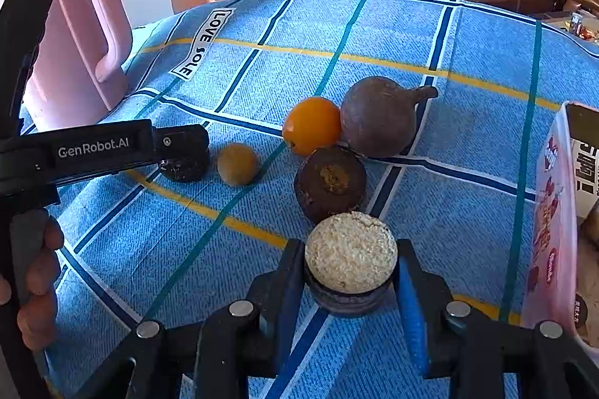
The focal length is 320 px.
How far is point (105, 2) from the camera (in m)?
0.20
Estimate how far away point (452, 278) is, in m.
0.14
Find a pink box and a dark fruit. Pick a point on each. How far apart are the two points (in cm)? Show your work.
Pink box: pixel (552, 270), depth ≈ 9.9 cm
Dark fruit: pixel (329, 184), depth ≈ 15.6 cm
Offset in the image plane ≈ 9.4 cm
Depth offset = 15.6 − 9.9 = 5.7 cm
Straight-line distance = √(offset in the image plane² + depth offset²) = √(9.4² + 5.7²) = 11.0 cm
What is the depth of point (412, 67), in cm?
22.8
